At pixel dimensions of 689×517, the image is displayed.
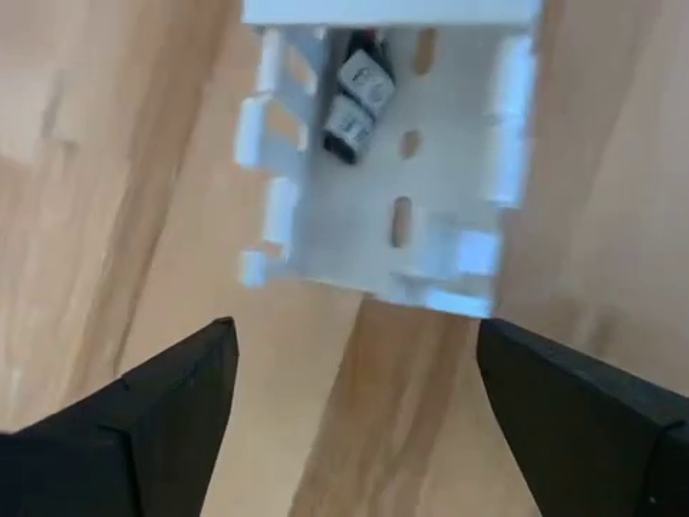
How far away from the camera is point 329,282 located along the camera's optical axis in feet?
0.432

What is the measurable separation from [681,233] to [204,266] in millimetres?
128

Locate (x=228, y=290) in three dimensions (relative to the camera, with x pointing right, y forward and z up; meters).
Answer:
(-0.036, 0.142, -0.010)

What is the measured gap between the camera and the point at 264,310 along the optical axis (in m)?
0.139

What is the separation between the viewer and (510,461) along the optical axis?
0.120 m

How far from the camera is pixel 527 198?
121mm

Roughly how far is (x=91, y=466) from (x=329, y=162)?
0.099 meters

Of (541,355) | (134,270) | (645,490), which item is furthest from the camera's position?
(134,270)

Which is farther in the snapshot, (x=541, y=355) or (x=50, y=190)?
(x=50, y=190)

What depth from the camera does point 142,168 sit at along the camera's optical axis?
0.498ft

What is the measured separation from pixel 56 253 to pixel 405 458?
0.447 ft

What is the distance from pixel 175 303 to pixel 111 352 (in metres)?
0.031

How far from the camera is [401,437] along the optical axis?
0.127 m

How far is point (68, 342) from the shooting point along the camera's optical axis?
0.158m

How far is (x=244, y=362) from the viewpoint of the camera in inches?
5.51

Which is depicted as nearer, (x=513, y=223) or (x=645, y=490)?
(x=645, y=490)

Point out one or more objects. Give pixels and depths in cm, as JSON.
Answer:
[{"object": "open channel", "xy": [392, 216], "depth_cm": 12.8}]

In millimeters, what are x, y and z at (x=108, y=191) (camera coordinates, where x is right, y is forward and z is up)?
(-81, 155, 23)
